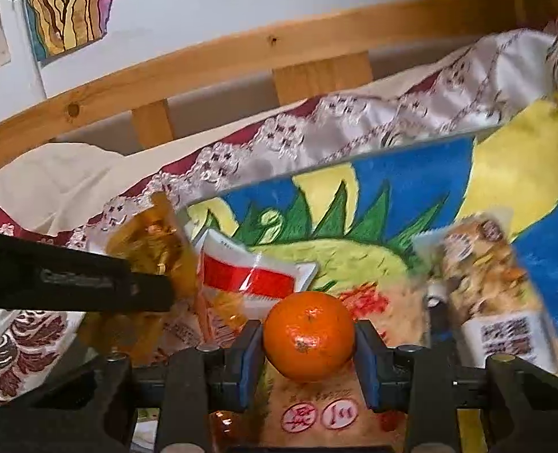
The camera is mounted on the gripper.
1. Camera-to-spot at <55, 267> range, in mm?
111 millimetres.
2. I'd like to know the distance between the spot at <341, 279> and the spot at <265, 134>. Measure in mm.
211 millimetres.
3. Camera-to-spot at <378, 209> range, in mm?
312 millimetres.
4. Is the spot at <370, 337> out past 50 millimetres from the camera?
Yes.
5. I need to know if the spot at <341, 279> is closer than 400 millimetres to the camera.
Yes.
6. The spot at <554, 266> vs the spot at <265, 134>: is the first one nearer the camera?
Yes.
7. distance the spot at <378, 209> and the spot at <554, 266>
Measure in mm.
147 millimetres.
